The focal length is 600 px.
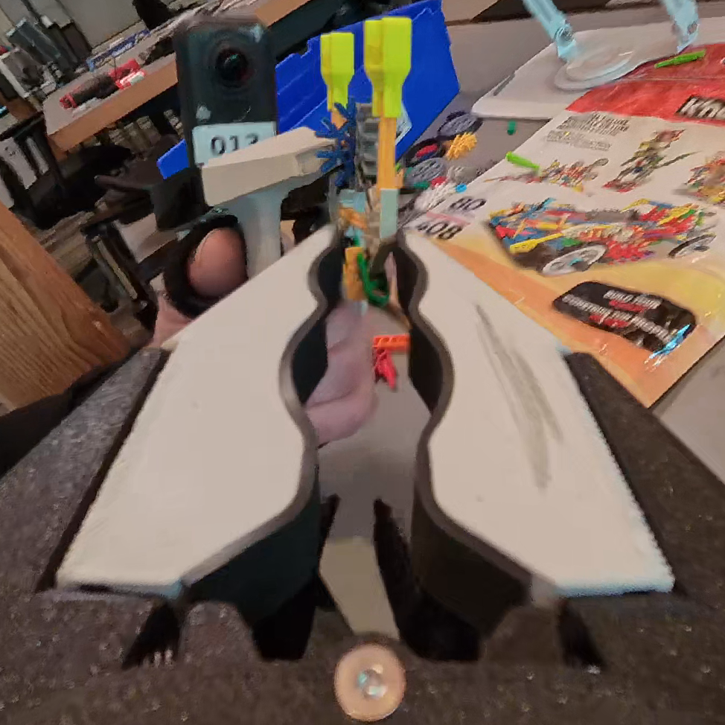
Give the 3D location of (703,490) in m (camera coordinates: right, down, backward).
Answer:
(0.042, 0.015, -0.075)

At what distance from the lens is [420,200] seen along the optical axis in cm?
50.6

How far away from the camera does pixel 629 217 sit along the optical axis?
0.361 m

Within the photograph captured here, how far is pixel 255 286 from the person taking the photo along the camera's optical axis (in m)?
0.110

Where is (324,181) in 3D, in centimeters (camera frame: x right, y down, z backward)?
(-1.2, -5.9, -18.3)

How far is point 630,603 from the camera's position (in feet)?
0.211

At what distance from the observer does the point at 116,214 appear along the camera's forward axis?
0.737 m

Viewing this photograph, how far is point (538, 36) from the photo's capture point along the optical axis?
0.668m

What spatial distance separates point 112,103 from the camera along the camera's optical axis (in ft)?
3.044

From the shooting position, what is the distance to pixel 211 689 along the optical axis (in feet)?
0.179

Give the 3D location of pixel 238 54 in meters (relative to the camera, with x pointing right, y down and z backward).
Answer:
(-0.058, -0.146, -0.266)

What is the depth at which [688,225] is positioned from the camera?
13.02 inches

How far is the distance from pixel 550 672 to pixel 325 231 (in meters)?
0.093
